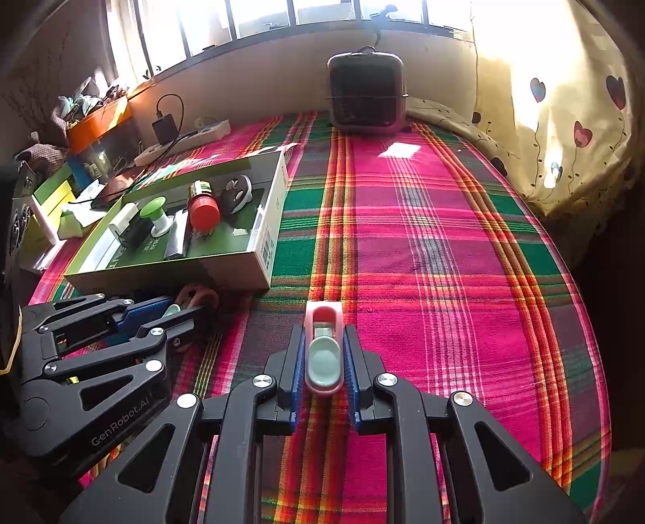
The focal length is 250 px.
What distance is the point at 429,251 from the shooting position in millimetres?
168

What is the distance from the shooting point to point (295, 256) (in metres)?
0.182

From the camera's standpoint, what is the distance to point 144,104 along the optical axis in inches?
18.07

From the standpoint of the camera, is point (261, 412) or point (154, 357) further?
point (154, 357)

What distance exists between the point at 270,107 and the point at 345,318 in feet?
1.799

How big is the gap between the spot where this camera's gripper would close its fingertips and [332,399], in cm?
3.3

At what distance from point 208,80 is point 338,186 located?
517 millimetres

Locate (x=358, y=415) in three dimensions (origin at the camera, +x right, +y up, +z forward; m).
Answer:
(0.012, -0.047, 0.069)

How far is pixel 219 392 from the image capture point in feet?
0.395

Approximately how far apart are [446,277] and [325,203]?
4.90 inches

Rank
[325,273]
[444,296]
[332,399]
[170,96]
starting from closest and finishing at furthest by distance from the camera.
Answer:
[332,399], [444,296], [325,273], [170,96]

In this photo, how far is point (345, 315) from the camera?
0.475ft

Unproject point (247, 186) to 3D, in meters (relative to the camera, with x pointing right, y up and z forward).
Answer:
(-0.067, 0.077, 0.211)

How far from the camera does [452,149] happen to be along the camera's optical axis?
28.9 cm

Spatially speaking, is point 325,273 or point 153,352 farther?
point 325,273

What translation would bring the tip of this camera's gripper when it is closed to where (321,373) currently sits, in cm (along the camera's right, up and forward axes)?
(-0.1, -0.9, -2.6)

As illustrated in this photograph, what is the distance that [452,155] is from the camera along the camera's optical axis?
0.276 meters

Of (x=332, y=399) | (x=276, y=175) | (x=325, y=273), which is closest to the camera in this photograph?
(x=332, y=399)

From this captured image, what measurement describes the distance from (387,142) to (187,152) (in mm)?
386

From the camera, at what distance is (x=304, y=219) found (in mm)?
209

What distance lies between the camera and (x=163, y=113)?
1.595ft

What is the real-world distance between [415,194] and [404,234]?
0.063m

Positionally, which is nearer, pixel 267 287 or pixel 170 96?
pixel 267 287

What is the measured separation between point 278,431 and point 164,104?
0.770m

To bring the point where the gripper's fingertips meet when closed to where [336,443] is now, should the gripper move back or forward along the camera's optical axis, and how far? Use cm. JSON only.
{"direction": "back", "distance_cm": 3.1}

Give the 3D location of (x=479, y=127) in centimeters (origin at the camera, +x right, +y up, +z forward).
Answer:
(34.3, 30.8, 38.7)

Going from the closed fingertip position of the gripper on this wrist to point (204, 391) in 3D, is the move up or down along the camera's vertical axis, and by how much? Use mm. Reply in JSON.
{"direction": "down", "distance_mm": 34}
